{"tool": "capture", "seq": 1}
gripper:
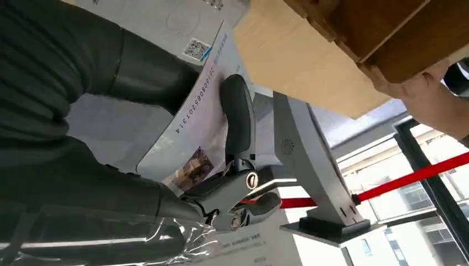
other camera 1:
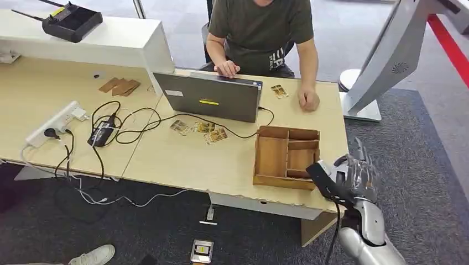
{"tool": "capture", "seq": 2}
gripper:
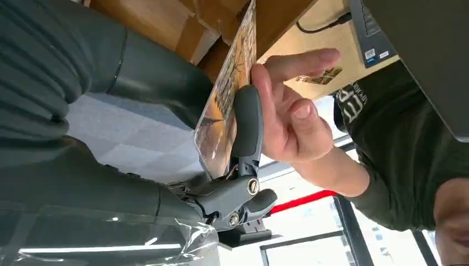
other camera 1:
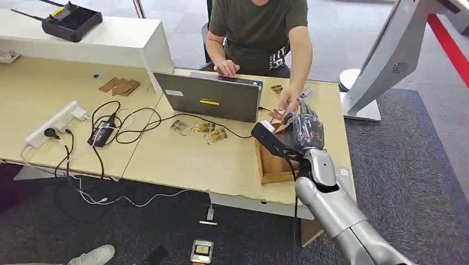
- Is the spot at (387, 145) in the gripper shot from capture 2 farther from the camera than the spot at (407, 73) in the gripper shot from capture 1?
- Yes
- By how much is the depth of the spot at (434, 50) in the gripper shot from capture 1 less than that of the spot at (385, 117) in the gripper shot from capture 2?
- 49cm
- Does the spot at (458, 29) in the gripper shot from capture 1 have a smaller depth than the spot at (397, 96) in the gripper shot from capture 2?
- Yes
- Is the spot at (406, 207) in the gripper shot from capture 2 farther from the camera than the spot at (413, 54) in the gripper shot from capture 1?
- Yes
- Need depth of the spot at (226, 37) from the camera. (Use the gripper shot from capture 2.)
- Around 20cm
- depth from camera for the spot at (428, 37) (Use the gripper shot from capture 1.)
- Around 16cm
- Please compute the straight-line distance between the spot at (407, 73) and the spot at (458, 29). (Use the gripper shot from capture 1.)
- Around 3cm
